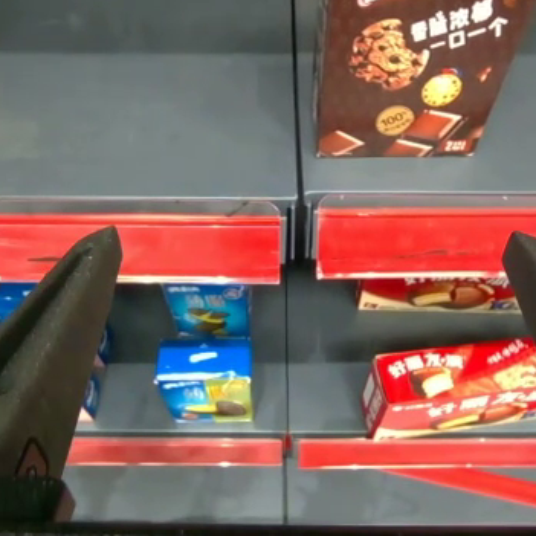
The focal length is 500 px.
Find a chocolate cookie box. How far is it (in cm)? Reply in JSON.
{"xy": [416, 45], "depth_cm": 23.2}
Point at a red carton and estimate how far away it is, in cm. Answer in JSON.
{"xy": [440, 390], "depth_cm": 50.9}
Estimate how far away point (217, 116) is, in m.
0.311
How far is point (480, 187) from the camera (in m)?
0.271
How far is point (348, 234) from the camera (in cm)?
26.9
